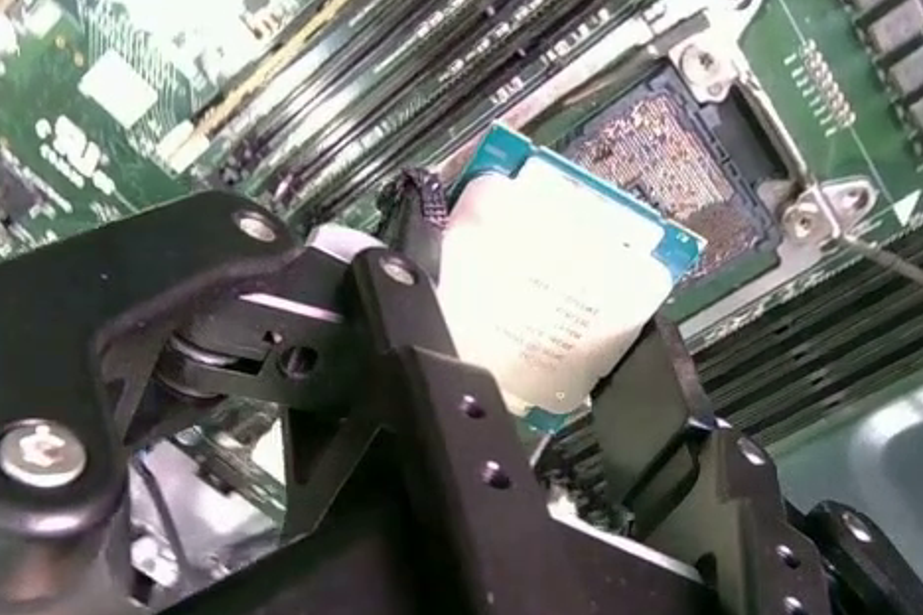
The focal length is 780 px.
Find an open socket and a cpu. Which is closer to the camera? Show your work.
Open socket: pixel (683, 146), depth ≈ 17.3 cm
Cpu: pixel (568, 286), depth ≈ 14.9 cm
Compare the depths: 14.9 < 17.3
Closer: cpu
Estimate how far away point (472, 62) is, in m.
0.164
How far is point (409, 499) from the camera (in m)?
0.081
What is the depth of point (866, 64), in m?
0.164
